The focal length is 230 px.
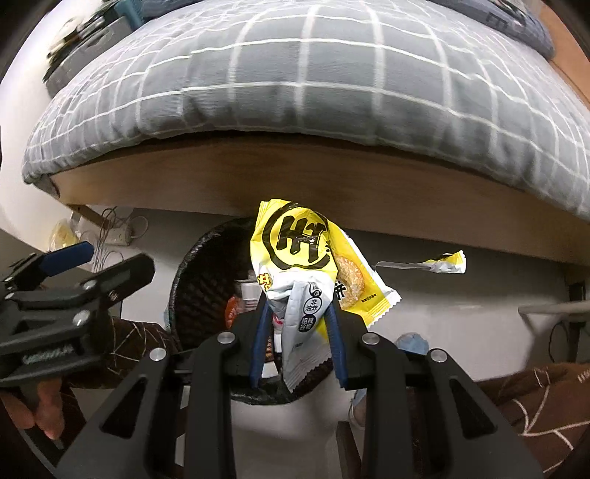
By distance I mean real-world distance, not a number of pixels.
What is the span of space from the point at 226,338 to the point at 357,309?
7.0 centimetres

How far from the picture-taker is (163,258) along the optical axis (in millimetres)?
622

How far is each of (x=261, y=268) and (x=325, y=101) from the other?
11.0 centimetres

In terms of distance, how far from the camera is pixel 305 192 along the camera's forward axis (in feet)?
0.867

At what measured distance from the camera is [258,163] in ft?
0.729

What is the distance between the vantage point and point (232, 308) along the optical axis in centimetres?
44.9

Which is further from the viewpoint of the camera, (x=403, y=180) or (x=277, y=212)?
(x=403, y=180)

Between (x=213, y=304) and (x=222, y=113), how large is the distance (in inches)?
14.61

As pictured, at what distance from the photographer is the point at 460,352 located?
451 mm

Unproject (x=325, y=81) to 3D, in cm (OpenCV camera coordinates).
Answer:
(1.6, -10.0, 11.8)

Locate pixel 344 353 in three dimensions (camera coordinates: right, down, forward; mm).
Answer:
(15, 39, 70)

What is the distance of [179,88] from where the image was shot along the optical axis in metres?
0.130

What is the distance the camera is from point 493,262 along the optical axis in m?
0.519

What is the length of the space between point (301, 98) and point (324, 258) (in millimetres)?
102

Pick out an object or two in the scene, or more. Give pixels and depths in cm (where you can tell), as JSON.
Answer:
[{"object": "torn wrapper strip", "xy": [443, 265]}, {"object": "bin", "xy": [195, 280], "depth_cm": 36.2}]

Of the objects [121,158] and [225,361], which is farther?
[121,158]

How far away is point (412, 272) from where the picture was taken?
1.775 ft

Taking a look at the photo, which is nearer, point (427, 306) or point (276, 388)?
point (276, 388)
